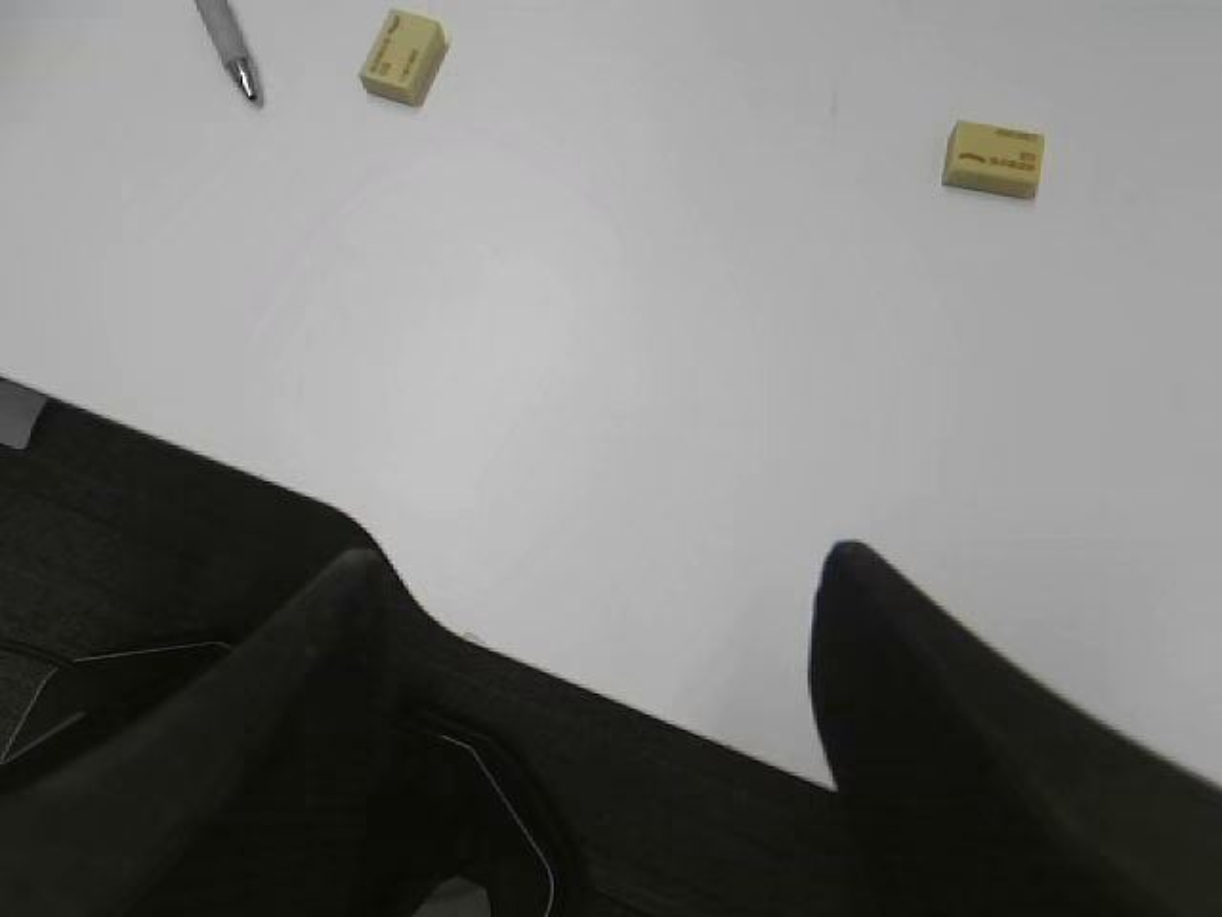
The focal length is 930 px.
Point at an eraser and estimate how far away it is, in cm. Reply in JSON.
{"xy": [999, 161], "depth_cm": 33.8}
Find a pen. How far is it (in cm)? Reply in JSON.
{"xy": [231, 56], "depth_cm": 36.3}
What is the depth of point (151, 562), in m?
1.026
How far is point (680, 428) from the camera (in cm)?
32.4
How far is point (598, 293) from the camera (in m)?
0.340
